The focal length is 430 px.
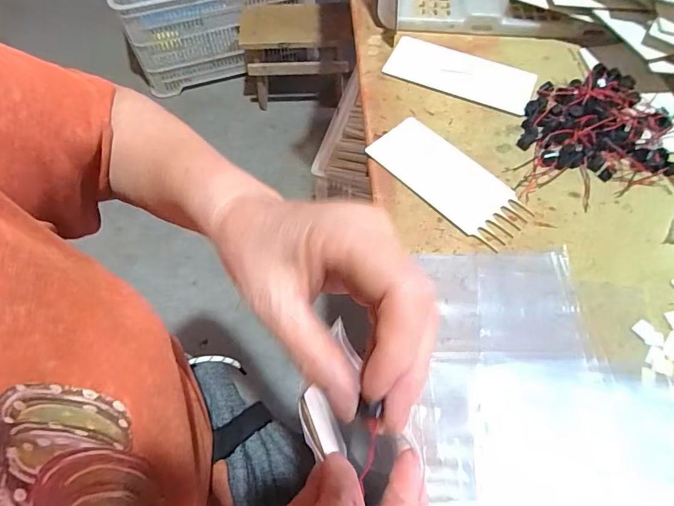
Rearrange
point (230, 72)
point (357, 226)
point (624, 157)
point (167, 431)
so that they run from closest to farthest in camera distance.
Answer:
point (357, 226) < point (167, 431) < point (624, 157) < point (230, 72)

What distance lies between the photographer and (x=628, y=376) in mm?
301

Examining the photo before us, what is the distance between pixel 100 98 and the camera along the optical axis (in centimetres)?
31.0

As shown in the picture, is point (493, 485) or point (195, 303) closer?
point (493, 485)

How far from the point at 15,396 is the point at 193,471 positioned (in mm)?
122

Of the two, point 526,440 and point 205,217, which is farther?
point 526,440

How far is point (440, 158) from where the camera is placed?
0.39 m

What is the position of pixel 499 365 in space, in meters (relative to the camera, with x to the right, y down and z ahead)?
(0.115, 0.079, 0.303)

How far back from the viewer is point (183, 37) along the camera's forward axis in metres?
1.36

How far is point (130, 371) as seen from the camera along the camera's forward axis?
247 millimetres

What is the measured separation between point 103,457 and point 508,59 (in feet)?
1.61

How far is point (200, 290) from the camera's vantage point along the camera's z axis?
1.10 metres

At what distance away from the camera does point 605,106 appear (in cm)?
39.9

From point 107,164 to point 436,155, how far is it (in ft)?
0.89

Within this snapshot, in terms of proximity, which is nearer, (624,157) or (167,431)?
(167,431)

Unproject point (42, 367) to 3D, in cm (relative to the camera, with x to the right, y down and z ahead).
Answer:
(-14.3, 5.6, 20.8)

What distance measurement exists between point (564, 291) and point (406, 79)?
260mm

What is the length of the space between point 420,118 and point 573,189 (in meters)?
0.15

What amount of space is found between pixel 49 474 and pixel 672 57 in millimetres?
573

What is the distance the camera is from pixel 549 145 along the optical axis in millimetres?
392

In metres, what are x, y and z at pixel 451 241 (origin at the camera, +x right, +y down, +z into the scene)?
(0.094, -0.010, 0.355)

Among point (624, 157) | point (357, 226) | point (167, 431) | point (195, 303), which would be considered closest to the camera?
point (357, 226)

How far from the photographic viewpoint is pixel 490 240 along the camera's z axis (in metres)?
0.35
